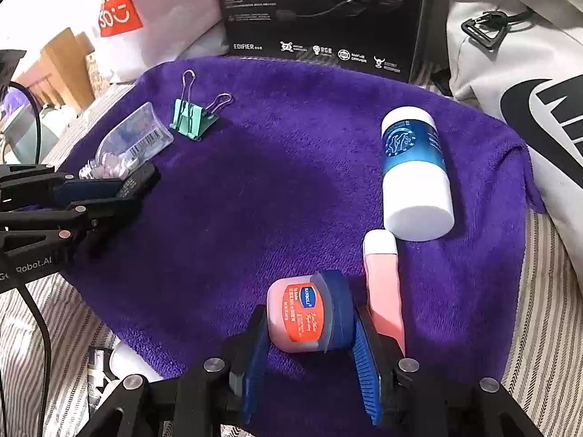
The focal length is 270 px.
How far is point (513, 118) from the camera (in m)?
0.13
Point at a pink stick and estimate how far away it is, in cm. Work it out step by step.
Location: (384, 284)
Edges: (367, 293), (400, 290)
Span in pixels = sqrt((400 - 367)^2 + (293 - 290)^2) = 33 px
True span: about 1.5 cm
Depth = focal length * true span / span in pixels = 270 * 1.5 / 33 = 12.3 cm
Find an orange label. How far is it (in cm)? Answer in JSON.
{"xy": [306, 317], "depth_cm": 10.9}
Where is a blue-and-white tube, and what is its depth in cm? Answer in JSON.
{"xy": [415, 173], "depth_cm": 12.1}
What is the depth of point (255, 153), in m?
0.18
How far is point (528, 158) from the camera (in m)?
0.13
